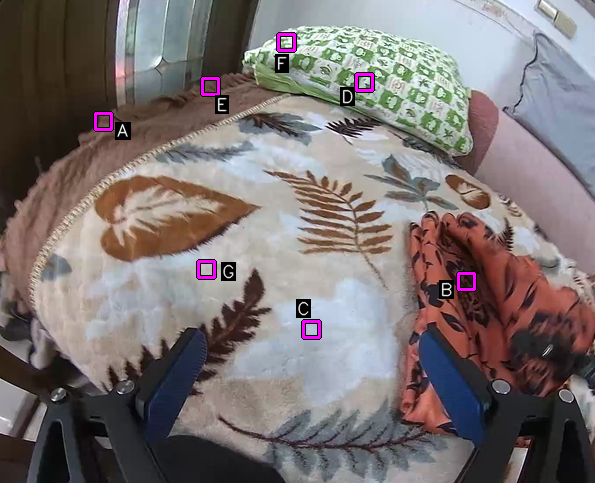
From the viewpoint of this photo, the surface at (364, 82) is 18 inches away.
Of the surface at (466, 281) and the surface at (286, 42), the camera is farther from the surface at (286, 42).
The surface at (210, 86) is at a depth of 18 inches.
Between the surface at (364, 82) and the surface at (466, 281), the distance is 16 inches.
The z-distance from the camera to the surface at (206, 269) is 8 inches.
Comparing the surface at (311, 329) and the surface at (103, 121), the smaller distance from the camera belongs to the surface at (311, 329).
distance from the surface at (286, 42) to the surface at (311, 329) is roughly 22 inches
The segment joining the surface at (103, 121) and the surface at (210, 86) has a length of 10 inches.
